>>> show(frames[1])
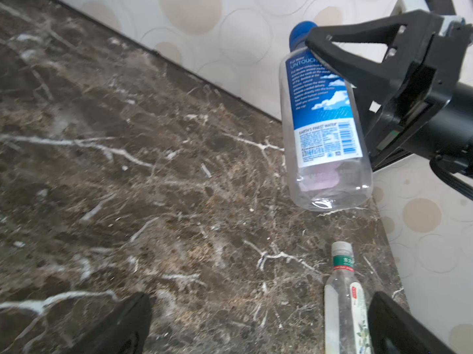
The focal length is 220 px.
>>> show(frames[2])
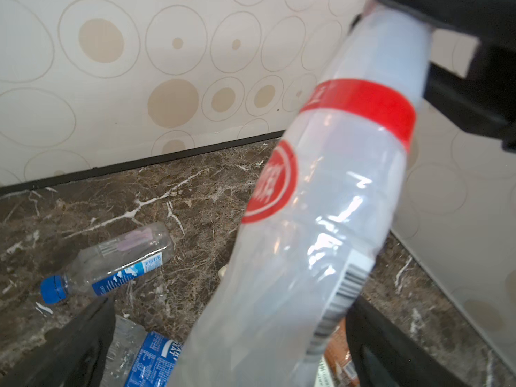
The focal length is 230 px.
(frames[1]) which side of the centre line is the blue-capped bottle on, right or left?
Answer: Right.
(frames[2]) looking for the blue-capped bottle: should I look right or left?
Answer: Left.
